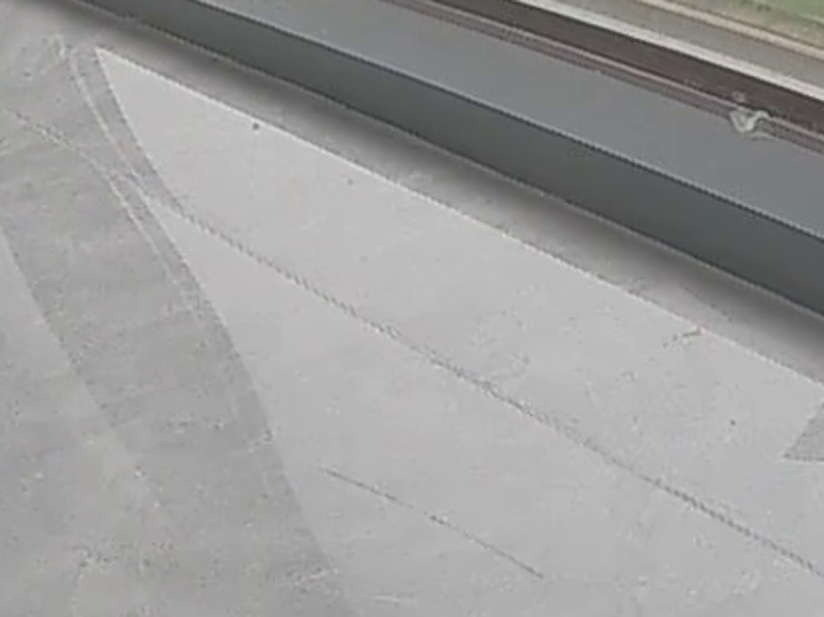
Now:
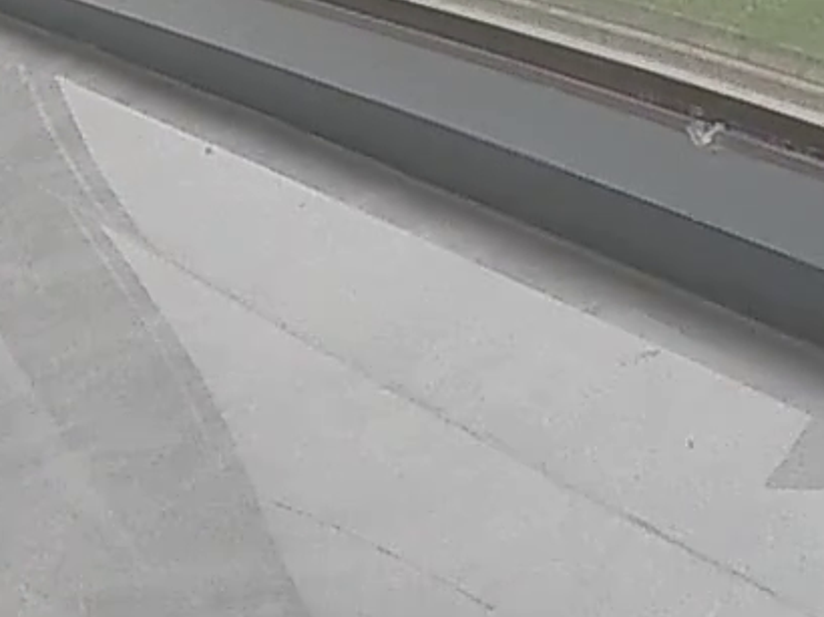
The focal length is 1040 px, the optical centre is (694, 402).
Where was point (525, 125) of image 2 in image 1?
[572, 108]
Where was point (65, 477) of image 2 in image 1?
[123, 445]
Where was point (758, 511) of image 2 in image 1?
[798, 488]
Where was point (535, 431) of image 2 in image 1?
[583, 406]
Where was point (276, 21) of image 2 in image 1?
out of view
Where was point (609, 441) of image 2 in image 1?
[655, 417]
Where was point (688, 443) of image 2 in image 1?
[730, 421]
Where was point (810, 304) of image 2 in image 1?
out of view
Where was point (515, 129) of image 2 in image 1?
[562, 111]
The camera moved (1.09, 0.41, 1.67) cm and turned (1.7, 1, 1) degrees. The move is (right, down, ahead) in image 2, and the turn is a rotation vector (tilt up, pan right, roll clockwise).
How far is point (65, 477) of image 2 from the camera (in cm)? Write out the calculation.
Same point in image 1: (123, 445)
Lens distortion: too large to triangulate
Depth by eye: about 42.8 cm
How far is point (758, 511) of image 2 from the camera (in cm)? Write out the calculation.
Same point in image 1: (798, 488)
Lens distortion: small
Without the rotation = (798, 488) rotated by (-1.7, -1, -1) degrees = (782, 517)
Disparity in x = 782 - 758 = 24 px
Pixels from centre = 782 - 694 = 88 px
Depth = (focal length * move right - pixels from centre * move ahead) / disparity = (1040 * 1.09 - 88 * 1.67) / 24 = (1133.6 - 146.96) / 24 = 986.64 / 24 = 41.1 cm
